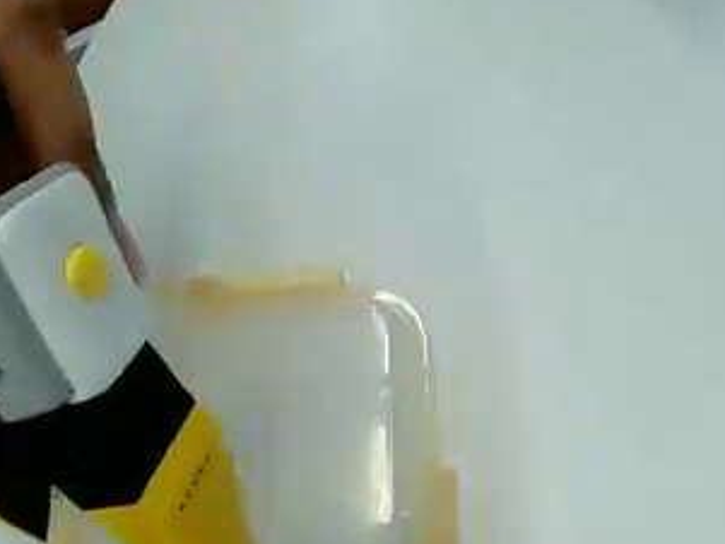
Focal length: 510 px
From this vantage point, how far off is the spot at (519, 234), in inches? Maybe 9.6 inches.
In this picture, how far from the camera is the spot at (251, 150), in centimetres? Estimated at 29.0 centimetres.
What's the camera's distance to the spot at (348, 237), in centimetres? The camera is 25.1 centimetres from the spot at (348, 237).
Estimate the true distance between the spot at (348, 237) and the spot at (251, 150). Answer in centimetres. My estimate is 8.9 centimetres.
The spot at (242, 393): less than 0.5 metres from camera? Yes.
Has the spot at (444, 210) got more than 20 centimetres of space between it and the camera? Yes.
